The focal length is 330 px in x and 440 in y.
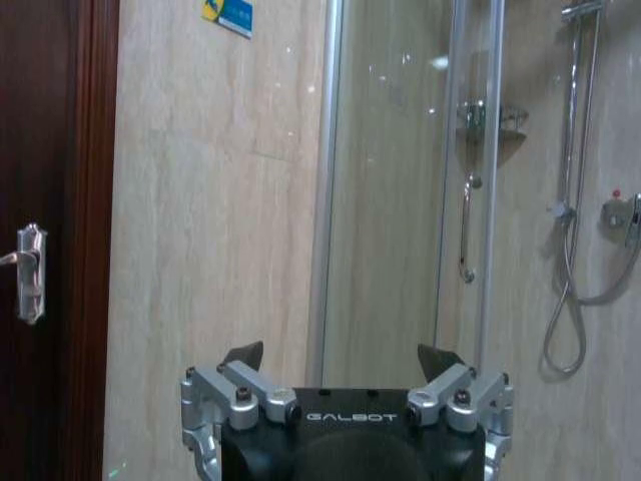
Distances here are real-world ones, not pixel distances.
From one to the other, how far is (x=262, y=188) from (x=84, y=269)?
39.9 cm

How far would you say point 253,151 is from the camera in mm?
818

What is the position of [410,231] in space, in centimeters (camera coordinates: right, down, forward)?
(18.9, -2.1, 72.7)

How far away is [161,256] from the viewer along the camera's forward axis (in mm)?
698

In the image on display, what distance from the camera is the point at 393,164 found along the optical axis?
776mm

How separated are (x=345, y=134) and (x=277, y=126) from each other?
216 mm

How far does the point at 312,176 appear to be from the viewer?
0.930 metres

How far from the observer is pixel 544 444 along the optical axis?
1167 mm

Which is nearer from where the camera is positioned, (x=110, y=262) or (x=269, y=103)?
(x=110, y=262)

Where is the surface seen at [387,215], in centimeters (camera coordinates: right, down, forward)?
(14.7, -5.1, 78.0)

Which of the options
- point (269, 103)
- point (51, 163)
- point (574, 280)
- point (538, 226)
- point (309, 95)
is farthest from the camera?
point (538, 226)

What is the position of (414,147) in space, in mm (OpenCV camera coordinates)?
(200, -164, 735)

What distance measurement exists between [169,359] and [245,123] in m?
0.449

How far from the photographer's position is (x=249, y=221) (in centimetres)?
81.9

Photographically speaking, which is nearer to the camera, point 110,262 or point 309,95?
point 110,262

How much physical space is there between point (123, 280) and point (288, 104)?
50.8cm

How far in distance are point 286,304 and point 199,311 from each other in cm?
23.4

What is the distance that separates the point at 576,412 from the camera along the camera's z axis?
111.1 cm

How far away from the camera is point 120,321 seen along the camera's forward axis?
657 mm

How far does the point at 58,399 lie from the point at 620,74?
172.7 cm

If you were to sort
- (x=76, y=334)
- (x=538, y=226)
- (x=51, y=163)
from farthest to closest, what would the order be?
(x=538, y=226) → (x=51, y=163) → (x=76, y=334)

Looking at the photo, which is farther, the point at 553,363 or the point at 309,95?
the point at 553,363

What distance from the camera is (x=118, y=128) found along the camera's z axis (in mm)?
642
